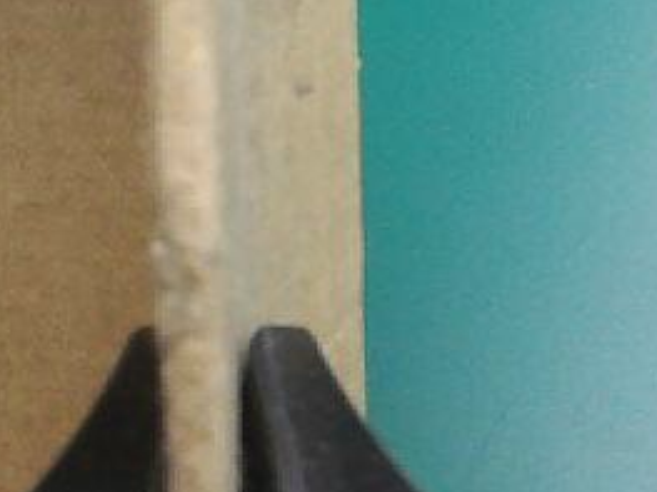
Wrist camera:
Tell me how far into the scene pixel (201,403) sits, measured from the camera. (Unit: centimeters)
~9.5 centimetres

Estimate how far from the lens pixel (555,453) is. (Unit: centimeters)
~39.9 centimetres

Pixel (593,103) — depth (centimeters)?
~46.2 centimetres

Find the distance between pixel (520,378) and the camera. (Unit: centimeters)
~41.4 centimetres

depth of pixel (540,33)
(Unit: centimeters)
~48.4 centimetres

